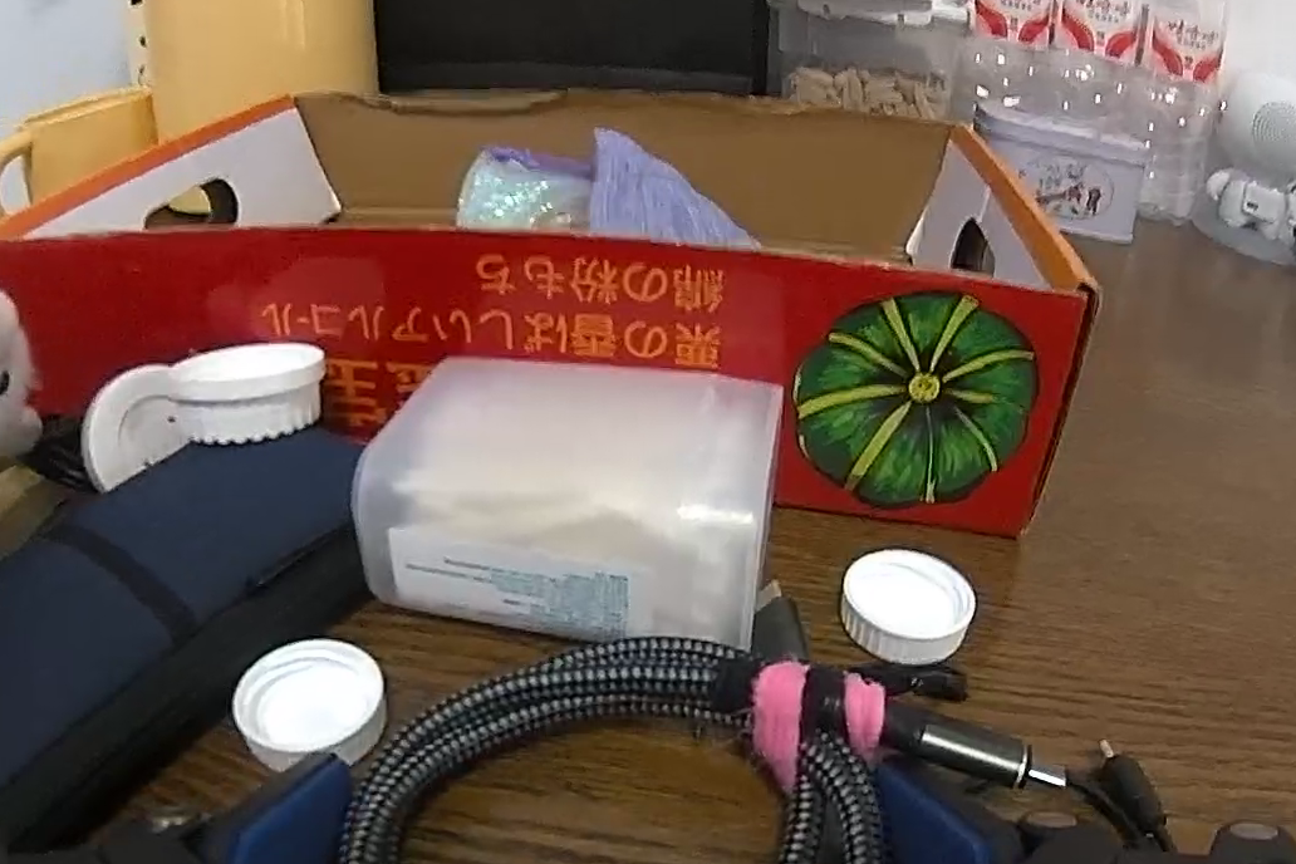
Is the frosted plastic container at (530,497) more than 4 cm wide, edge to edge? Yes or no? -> yes
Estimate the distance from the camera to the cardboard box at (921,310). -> 19.7 cm
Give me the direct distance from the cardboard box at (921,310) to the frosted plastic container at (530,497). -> 9.7 cm
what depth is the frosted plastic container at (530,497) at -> 17.8 cm
